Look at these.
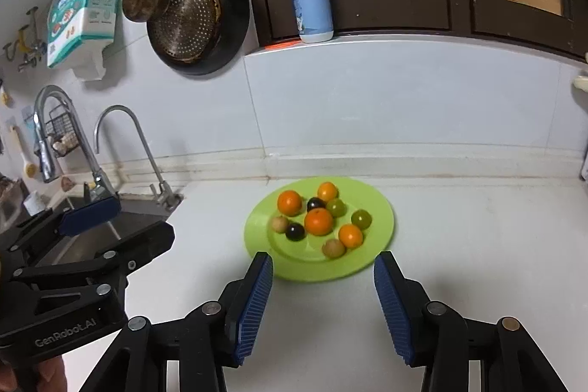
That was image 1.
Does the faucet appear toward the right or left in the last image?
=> left
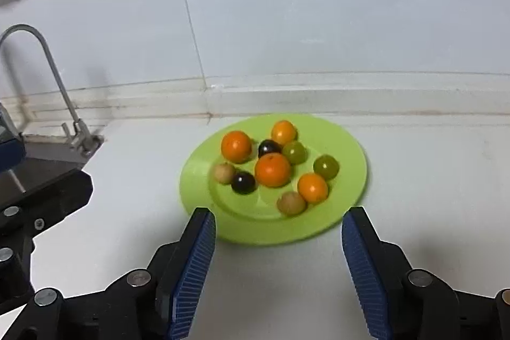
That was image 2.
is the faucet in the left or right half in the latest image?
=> left
